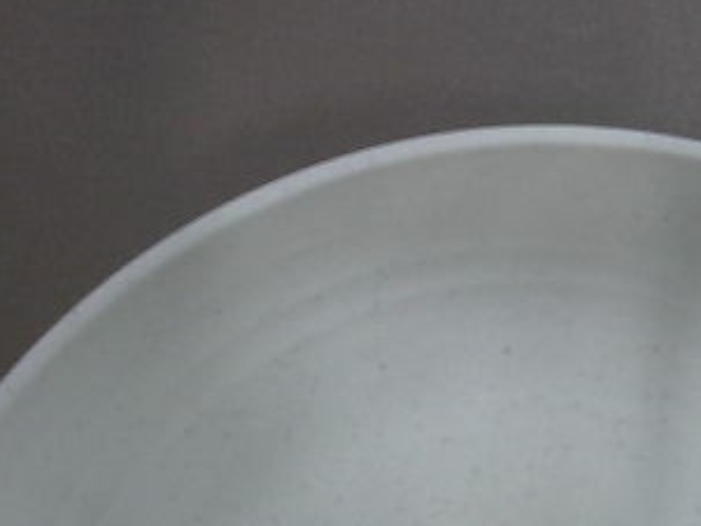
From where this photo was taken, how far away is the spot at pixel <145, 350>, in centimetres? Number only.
16.3
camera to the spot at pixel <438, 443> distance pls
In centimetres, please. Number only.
17.5
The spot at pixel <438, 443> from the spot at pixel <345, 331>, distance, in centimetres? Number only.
2.4
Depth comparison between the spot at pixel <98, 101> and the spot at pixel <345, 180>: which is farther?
spot at pixel <98, 101>
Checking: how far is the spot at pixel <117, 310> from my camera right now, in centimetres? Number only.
16.0
